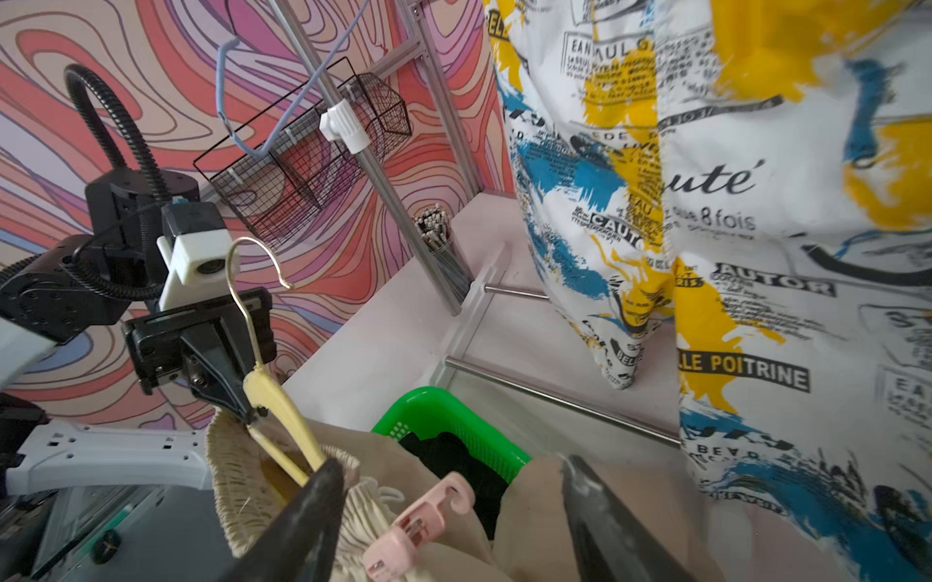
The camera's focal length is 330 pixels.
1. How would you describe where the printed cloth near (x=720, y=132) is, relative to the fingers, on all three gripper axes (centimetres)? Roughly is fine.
Go 16 centimetres to the right, 8 centimetres up and 15 centimetres forward.
